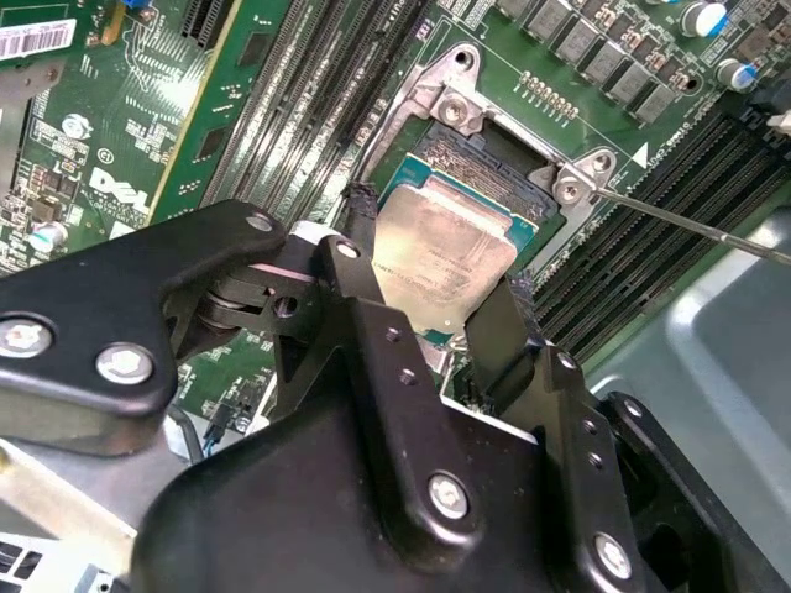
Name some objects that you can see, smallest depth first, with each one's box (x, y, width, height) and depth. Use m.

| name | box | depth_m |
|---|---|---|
| cylindrical capacitor | [717, 58, 41, 35] | 0.136 |
| green motherboard | [0, 0, 791, 432] | 0.153 |
| cylindrical capacitor | [27, 222, 41, 31] | 0.171 |

